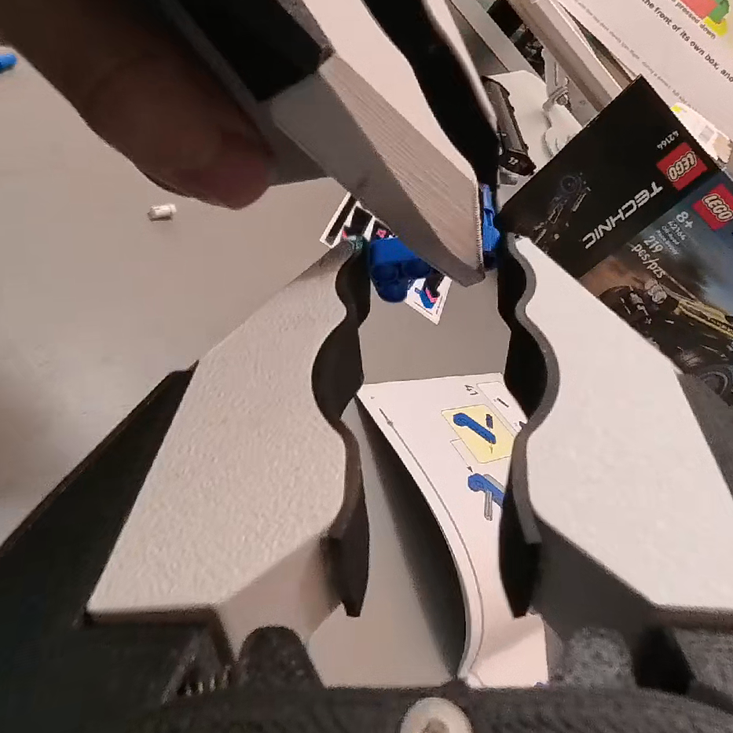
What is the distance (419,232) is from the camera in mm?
121

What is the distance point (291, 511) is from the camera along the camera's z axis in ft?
0.249

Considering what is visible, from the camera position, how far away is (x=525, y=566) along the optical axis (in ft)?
0.251

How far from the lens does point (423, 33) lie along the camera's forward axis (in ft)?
0.411

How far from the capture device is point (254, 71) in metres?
0.092

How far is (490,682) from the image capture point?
26.2 centimetres

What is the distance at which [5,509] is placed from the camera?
0.667 ft

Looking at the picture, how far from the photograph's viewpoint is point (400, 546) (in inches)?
10.59

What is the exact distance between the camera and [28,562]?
2.90 inches
